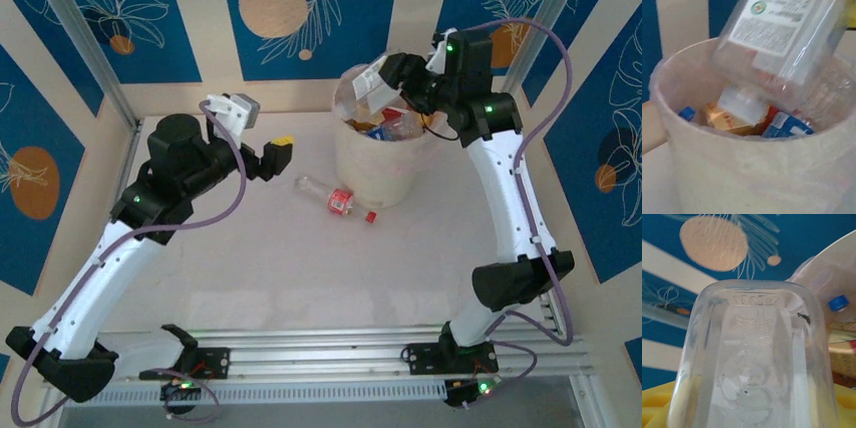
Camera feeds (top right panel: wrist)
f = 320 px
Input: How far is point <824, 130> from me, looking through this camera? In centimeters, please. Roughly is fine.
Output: It's about 34 cm away.
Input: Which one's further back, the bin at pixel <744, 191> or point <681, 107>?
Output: Farther: point <681, 107>
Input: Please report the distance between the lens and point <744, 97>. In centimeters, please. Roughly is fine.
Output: Close to 28 cm.
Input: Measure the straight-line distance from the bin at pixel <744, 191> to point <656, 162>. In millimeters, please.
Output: Approximately 373 mm.
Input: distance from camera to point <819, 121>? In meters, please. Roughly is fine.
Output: It's roughly 0.37 m from the lens.
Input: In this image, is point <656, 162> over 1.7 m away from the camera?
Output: Nope.
